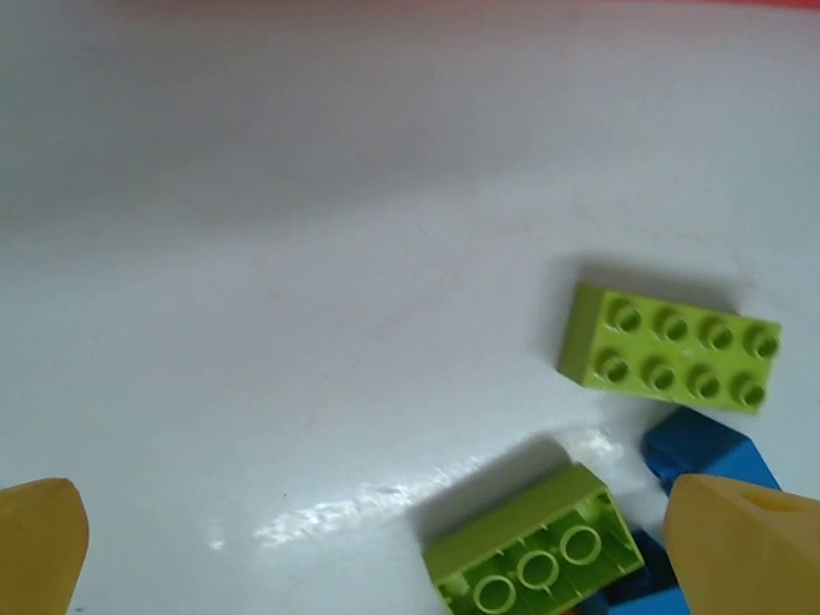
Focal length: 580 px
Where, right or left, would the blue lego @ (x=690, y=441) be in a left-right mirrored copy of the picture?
left

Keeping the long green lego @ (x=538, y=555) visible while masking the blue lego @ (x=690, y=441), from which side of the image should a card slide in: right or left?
right

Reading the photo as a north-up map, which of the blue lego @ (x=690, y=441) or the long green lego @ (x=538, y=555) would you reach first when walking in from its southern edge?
the long green lego

